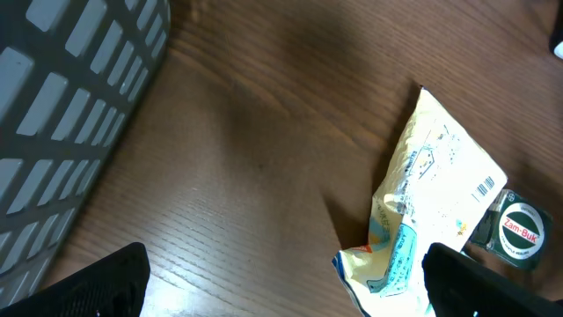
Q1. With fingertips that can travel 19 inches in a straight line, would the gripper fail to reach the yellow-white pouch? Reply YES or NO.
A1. NO.

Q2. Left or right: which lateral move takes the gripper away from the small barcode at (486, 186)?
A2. left

